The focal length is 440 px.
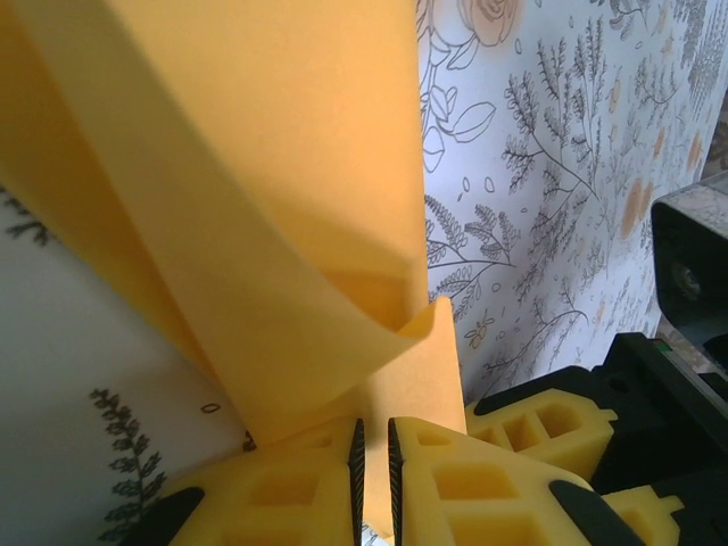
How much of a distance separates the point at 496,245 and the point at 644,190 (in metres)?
0.216

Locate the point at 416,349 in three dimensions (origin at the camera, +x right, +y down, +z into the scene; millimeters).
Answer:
(11, 17, 100)

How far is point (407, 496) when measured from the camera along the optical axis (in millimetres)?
63

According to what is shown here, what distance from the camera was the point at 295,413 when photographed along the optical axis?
0.263 feet

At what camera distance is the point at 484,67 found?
108mm

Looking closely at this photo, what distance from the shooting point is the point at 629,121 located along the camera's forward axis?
0.726 feet

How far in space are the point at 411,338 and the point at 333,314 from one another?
2.6 centimetres

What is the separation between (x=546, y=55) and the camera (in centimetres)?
13.1

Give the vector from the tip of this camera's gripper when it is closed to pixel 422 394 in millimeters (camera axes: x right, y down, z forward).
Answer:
(11, -6, 12)

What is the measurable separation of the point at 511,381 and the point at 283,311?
13.6 cm

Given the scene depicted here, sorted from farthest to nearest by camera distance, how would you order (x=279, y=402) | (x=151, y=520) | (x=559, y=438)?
1. (x=559, y=438)
2. (x=279, y=402)
3. (x=151, y=520)

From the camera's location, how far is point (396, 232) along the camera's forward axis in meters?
0.094

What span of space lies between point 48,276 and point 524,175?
0.129 meters

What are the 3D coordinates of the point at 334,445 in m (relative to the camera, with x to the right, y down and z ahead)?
(-0.006, 0.029, 0.076)

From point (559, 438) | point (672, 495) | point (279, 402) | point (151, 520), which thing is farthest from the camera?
point (559, 438)

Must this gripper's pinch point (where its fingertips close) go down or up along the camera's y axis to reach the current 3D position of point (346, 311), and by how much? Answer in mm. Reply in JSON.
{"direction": "up", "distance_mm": 28}

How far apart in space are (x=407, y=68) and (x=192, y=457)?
0.259 feet

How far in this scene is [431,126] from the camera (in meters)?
0.097

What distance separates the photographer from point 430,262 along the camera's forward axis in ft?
0.364

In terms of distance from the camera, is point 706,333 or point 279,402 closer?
point 279,402

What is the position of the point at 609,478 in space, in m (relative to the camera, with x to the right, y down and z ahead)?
(0.072, 0.061, 0.131)

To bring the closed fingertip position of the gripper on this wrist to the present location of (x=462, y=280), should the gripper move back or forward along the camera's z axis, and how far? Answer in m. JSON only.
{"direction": "forward", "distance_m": 0.033}

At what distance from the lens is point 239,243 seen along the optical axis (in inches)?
2.57

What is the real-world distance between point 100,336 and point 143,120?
2.8 centimetres

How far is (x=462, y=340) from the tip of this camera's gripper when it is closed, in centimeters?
5.3

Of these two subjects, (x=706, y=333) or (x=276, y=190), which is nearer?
(x=276, y=190)

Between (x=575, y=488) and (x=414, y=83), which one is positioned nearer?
(x=575, y=488)
